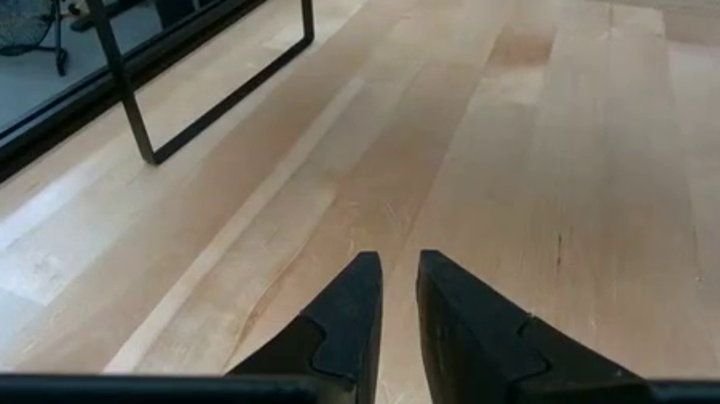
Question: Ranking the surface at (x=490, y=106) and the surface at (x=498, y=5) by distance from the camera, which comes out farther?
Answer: the surface at (x=498, y=5)

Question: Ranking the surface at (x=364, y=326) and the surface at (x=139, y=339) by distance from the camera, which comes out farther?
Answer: the surface at (x=139, y=339)

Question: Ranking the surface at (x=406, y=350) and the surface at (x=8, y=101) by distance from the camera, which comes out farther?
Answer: the surface at (x=8, y=101)

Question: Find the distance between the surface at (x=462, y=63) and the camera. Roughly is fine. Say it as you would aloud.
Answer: forty-two centimetres

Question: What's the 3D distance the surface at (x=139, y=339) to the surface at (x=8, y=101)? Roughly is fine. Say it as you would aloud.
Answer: two hundred fourteen centimetres

